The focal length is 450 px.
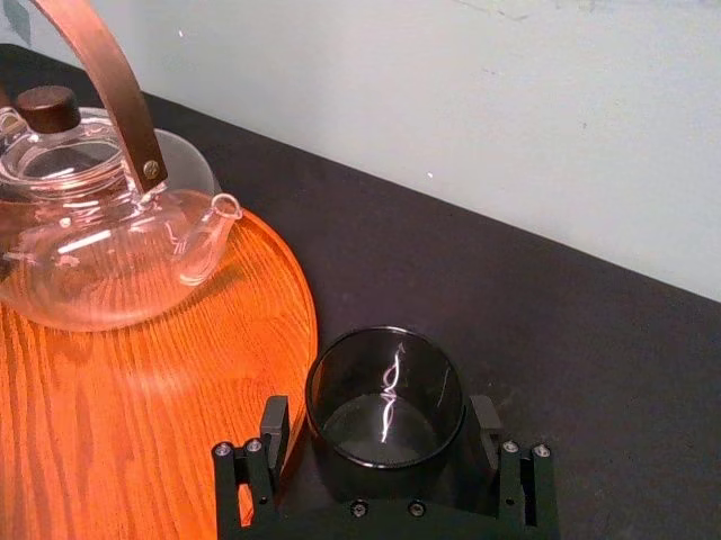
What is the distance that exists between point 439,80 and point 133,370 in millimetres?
280

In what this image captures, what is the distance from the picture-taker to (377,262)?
1.054 ft

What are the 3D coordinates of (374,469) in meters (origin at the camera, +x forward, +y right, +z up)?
(0.171, 0.004, -0.075)

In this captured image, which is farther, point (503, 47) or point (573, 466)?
point (503, 47)

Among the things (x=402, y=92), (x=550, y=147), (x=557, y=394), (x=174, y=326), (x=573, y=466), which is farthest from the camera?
(x=402, y=92)

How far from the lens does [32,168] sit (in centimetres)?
23.1

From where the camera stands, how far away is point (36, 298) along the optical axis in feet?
0.80

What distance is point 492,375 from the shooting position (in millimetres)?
255

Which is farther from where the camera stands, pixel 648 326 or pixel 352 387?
pixel 648 326

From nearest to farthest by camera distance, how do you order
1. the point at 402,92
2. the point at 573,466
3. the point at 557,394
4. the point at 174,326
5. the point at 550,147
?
the point at 573,466, the point at 557,394, the point at 174,326, the point at 550,147, the point at 402,92

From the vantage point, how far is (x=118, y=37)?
0.50 metres

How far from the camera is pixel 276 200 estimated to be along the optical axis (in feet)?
1.24

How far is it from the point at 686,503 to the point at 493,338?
0.12 meters

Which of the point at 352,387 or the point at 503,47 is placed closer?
the point at 352,387

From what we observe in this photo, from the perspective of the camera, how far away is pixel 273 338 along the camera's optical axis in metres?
0.27

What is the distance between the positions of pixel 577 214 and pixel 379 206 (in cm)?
15.2

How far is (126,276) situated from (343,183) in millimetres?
206

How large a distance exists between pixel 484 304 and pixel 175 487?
0.678 feet

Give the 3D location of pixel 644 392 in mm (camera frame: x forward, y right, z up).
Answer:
(248, 159, -65)

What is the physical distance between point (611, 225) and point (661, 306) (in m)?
0.07

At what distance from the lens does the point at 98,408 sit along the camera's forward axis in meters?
0.23

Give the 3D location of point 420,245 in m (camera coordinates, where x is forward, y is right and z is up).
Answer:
(0.335, 0.043, 0.023)

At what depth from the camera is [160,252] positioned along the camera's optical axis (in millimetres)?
244
